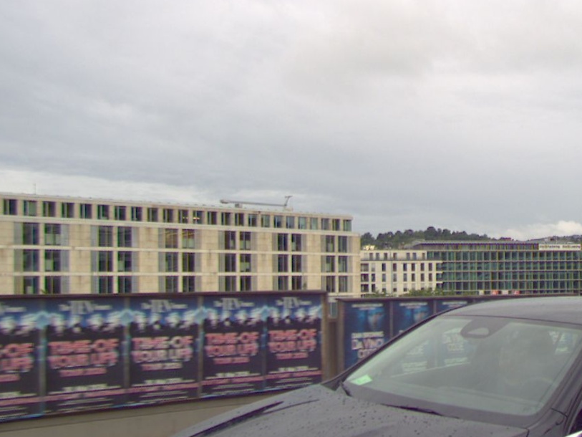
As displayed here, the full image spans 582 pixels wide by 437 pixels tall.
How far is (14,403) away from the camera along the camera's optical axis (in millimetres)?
5570

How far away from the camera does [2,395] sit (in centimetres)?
556

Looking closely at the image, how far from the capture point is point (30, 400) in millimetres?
5633

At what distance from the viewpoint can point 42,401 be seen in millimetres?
5650

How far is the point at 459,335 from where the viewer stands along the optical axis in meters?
4.03

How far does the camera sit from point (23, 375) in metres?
5.64

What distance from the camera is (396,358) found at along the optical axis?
3890mm

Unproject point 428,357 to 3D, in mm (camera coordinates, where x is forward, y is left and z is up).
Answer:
(3909, -786, -759)

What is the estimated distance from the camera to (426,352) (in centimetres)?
395

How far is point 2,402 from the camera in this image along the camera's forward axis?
5.56 meters
